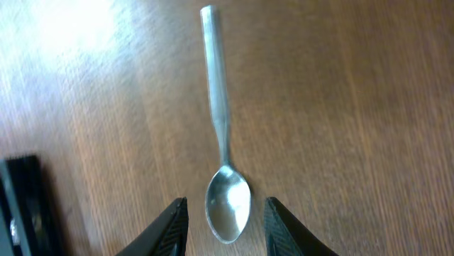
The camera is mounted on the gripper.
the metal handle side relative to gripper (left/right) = left
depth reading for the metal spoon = 14.3 cm
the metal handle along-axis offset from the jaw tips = 8.9 cm
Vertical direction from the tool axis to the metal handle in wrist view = up
